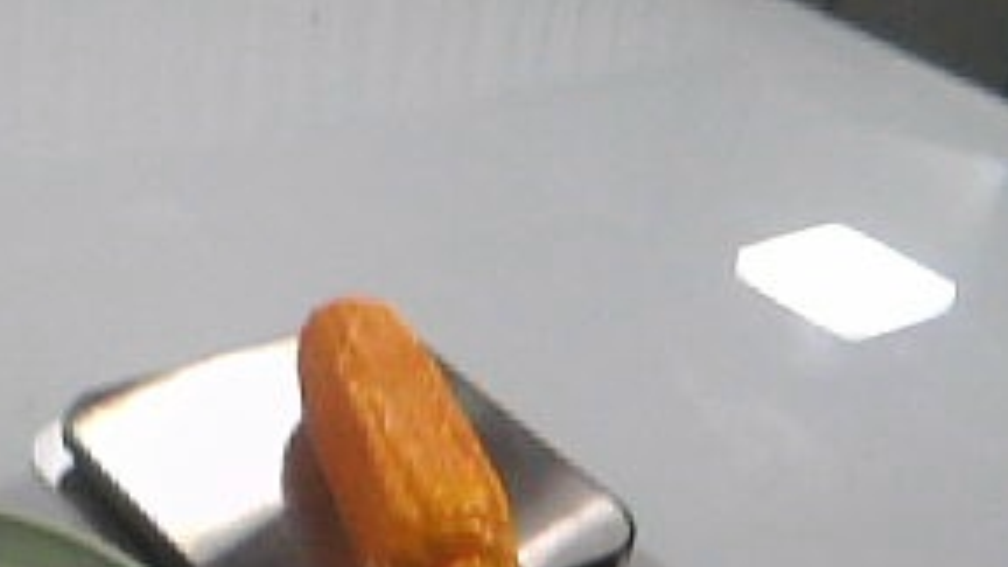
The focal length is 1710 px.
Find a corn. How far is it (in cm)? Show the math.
Pixel: (407, 474)
Edge pixels: (332, 488), (475, 431)
Size in the image = sqrt((475 - 332)^2 + (488 - 431)^2) = 154 px
Real size ≈ 4.3 cm
Depth = focal length * real size / size in the image = 1710 * 4.3 / 154 = 47.7 cm
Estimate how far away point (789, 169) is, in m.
0.838
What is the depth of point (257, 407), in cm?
54.7
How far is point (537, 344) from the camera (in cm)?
68.0
